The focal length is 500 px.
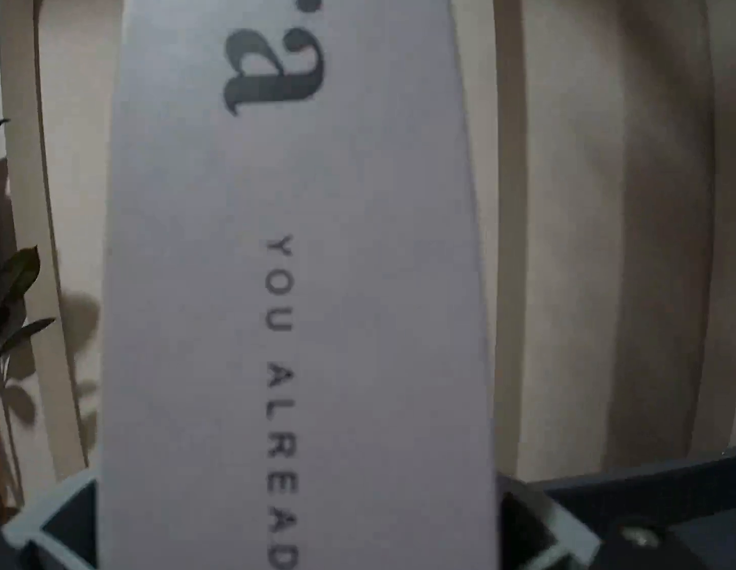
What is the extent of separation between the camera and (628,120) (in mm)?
1500

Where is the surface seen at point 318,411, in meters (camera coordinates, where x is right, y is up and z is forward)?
(-0.006, -0.017, 0.066)

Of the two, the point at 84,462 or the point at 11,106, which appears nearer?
the point at 11,106

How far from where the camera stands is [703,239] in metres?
1.576

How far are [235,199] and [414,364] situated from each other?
0.035 metres

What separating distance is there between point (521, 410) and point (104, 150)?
1.521 meters

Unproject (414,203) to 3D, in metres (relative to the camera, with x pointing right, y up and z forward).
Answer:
(0.007, 0.012, 0.074)

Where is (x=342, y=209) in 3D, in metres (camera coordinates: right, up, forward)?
(-0.003, 0.011, 0.072)

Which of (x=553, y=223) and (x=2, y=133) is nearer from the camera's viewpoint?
(x=2, y=133)

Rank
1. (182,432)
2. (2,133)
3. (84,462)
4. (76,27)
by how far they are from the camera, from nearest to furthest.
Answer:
1. (182,432)
2. (2,133)
3. (76,27)
4. (84,462)

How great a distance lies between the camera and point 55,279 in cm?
139.3

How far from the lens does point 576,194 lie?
151.7 cm

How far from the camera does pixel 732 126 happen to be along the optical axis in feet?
4.694

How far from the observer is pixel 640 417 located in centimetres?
164.8

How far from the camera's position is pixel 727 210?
149.0 cm

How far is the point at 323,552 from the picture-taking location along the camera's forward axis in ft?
0.205

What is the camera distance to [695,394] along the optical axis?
1.655 meters

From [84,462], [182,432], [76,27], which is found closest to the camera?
[182,432]

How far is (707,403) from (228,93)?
194.2 cm

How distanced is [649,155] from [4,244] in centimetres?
189.9

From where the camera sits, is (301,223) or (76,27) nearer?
(301,223)

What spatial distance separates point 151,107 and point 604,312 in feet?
5.572

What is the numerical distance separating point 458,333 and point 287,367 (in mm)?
24
